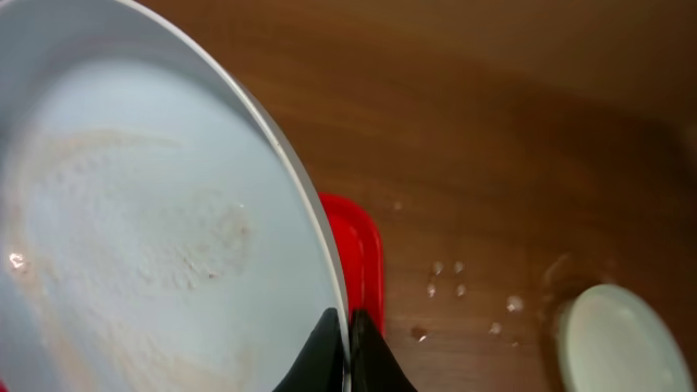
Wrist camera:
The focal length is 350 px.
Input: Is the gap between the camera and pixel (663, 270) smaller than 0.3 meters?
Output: nope
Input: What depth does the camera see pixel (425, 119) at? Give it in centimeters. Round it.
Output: About 44 centimeters from the camera.
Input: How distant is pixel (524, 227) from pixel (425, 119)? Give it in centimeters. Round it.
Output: That's roughly 18 centimeters.
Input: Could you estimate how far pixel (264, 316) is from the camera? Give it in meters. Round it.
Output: I'd say 0.11 meters.
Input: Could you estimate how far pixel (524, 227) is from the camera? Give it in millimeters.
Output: It's roughly 433 millimeters from the lens.
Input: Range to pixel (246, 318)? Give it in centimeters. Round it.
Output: Somewhere near 12 centimeters.
